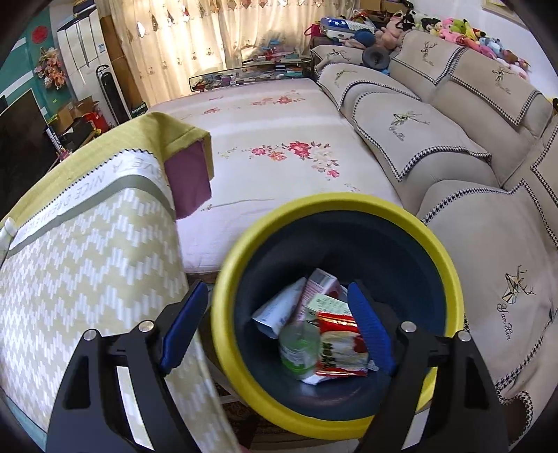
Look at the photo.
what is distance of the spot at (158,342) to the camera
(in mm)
66 mm
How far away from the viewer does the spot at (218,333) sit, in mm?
150 mm
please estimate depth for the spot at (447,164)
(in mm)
565 mm
